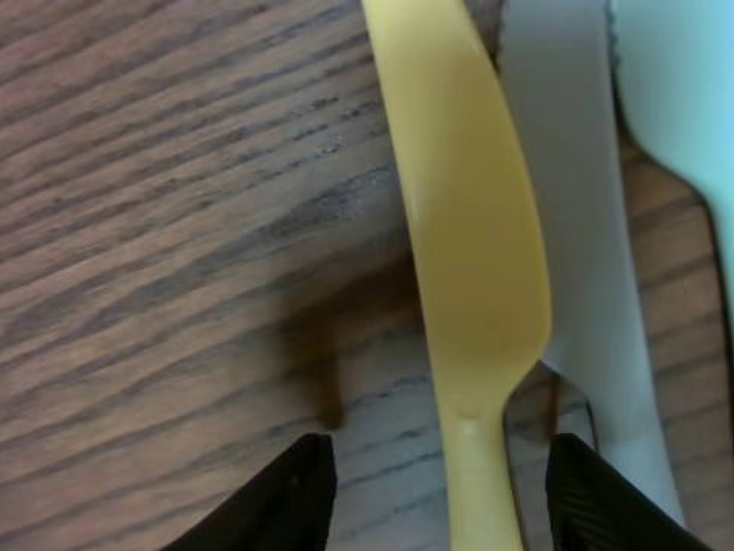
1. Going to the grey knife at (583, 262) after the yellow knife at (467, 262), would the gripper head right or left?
right
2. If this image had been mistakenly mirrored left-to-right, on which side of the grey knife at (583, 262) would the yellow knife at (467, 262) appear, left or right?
right
